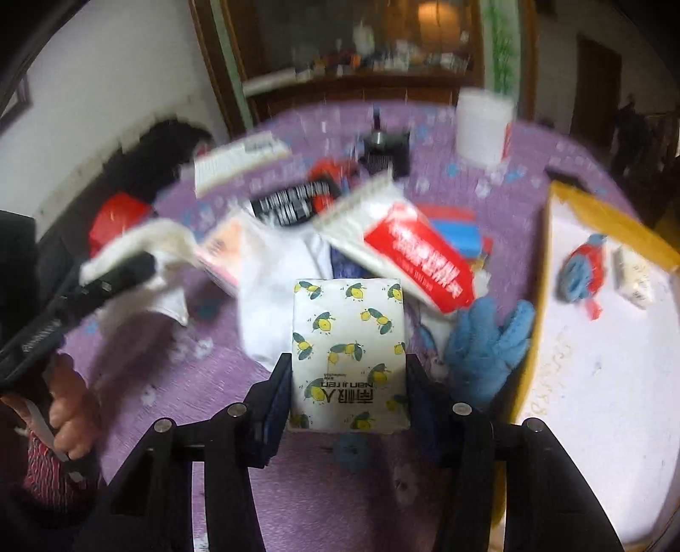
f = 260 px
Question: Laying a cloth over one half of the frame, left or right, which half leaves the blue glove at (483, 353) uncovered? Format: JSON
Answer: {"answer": "left"}

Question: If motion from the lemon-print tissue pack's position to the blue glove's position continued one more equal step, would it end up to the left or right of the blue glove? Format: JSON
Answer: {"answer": "right"}

